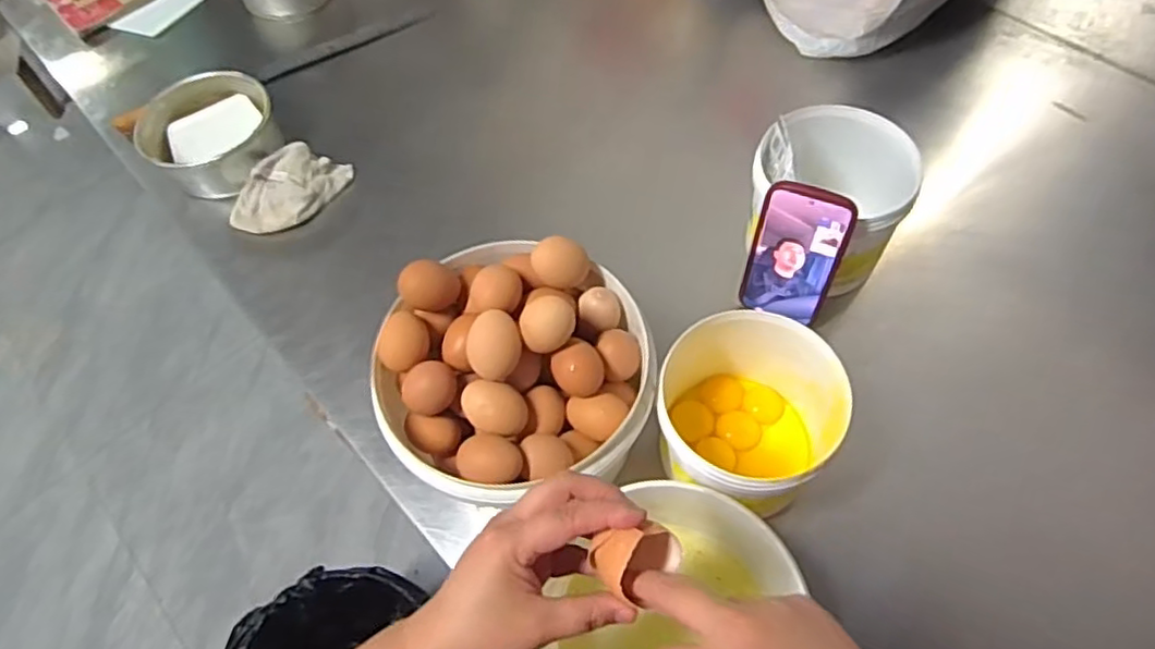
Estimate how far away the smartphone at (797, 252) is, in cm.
67.8
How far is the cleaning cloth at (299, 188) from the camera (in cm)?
86.2
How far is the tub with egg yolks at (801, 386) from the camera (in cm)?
63.4
